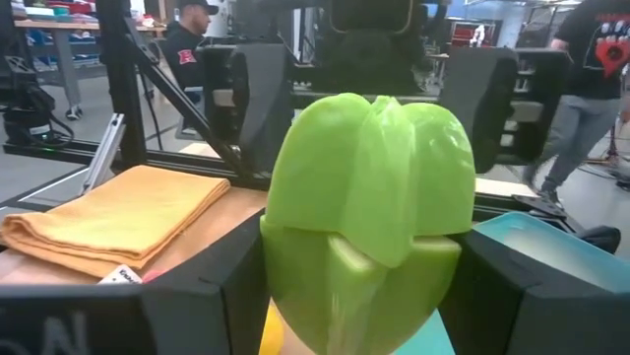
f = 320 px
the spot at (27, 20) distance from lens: 301 cm
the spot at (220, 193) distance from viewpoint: 52 cm
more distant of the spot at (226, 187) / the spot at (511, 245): the spot at (226, 187)
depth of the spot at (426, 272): 8 cm
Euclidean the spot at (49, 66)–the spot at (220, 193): 432 cm
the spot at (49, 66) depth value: 356 cm
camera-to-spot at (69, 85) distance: 362 cm
